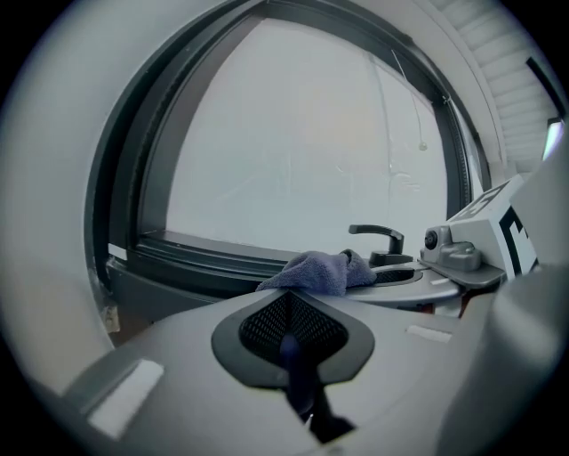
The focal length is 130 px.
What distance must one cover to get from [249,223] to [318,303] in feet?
0.518

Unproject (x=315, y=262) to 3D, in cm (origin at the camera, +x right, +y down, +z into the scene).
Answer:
(2.1, 3.0, 10.3)

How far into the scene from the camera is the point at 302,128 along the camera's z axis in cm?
20.9

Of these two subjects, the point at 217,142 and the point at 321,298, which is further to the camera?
the point at 217,142

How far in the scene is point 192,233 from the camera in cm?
18.9

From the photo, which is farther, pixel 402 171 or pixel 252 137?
pixel 402 171

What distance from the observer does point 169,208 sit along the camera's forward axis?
0.582 feet

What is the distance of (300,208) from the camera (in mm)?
217

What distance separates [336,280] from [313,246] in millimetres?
128

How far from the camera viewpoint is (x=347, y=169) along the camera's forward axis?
0.228 meters

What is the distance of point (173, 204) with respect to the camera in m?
0.179

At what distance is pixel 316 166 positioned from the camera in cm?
21.7

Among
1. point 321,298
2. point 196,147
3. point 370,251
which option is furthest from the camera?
point 370,251

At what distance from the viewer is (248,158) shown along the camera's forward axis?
0.197 meters

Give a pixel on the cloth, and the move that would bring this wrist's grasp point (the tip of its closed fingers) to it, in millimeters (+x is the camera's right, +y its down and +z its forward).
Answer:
(316,272), offset (14, -16, -9)

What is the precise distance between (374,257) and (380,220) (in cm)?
8.6

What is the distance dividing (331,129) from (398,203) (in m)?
0.221

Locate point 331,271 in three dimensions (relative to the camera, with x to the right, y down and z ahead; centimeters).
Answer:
(3.4, 3.7, 9.9)
